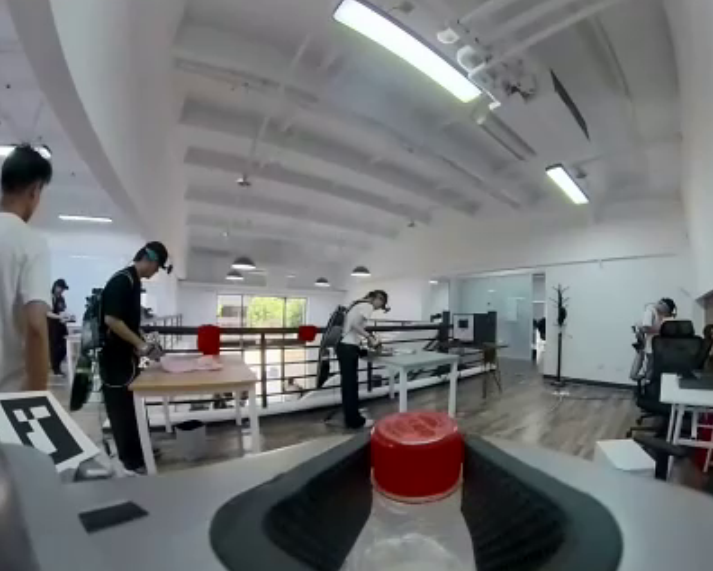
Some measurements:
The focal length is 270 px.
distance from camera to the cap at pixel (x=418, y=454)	0.3 feet.
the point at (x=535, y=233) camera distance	14.2 feet.
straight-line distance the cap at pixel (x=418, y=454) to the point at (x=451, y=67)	7.3 feet.
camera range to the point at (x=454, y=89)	5.7 feet.
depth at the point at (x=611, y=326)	9.9 feet.
